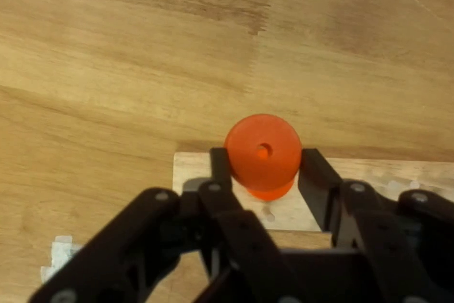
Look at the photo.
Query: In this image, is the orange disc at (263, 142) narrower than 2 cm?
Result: No.
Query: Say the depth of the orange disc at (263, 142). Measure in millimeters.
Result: 170 mm.
